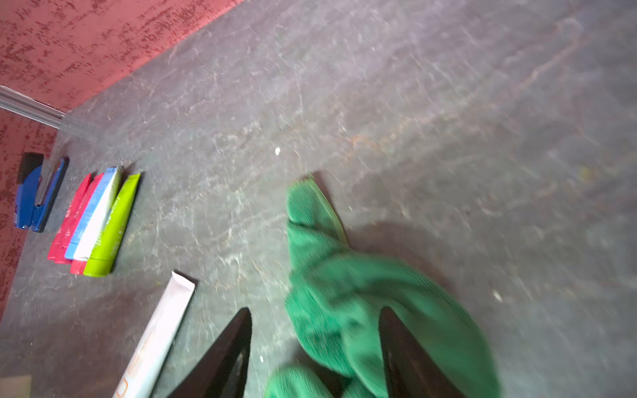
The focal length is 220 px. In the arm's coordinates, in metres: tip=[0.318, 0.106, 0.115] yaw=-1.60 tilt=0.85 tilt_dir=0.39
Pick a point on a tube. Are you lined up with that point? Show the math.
Tube: at (140, 375)
Where the gripper would land if lowered vertically: (369, 296)
Offset right in the picture ≈ -0.265 m
Offset up in the picture ≈ -0.092 m
Picture right, in the arm's axes = (cos(yaw), sin(yaw)) = (cos(-1.60), sin(-1.60)) = (-0.029, -1.000)
Picture up, in the arm's axes = (-sin(yaw), cos(yaw)) = (1.000, -0.029)
Move = offset right * picture right + offset up * picture up = -0.265 * (-0.029, -1.000) + (-0.092) * (1.000, -0.029) = (-0.084, 0.268) m
Goal = tip + move = (0.318, 0.106) + (-0.084, 0.268) = (0.234, 0.374) m
Distance to move = sqrt((-0.084)^2 + 0.268^2) = 0.281 m
Lined up (within 0.02 m)? 0.281 >= 0.02, so no
